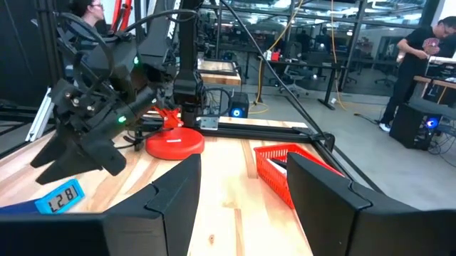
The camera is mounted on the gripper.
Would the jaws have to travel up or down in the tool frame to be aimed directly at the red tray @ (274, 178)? Down
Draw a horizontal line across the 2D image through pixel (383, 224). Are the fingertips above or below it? Above
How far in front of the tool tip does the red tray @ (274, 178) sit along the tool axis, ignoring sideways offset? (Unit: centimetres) About 28.9 cm
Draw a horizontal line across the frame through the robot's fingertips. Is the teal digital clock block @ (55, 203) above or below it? Below
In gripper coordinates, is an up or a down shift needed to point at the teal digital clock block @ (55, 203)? Down
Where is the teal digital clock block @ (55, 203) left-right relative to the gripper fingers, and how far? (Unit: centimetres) 26.4 cm left
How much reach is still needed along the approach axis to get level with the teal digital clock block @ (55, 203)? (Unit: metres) About 0.184 m
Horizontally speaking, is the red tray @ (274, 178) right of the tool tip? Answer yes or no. Yes
